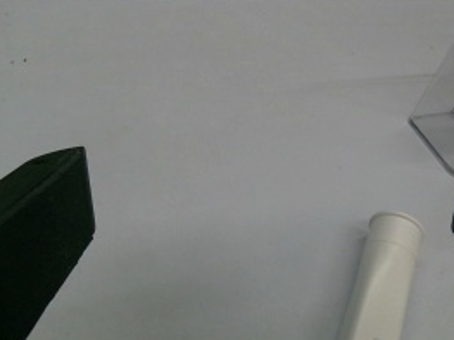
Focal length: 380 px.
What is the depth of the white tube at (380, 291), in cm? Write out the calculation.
Real size ~ 2.2 cm
Endpoints: (354, 285), (406, 297)
Size in the image = sqrt((406 - 354)**2 + (297 - 285)**2) = 53 px
Distance = focal length * real size / size in the image = 380 * 2.2 / 53 = 15.8 cm
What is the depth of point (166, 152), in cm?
22.1
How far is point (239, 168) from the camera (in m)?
0.22
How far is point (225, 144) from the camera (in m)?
0.23
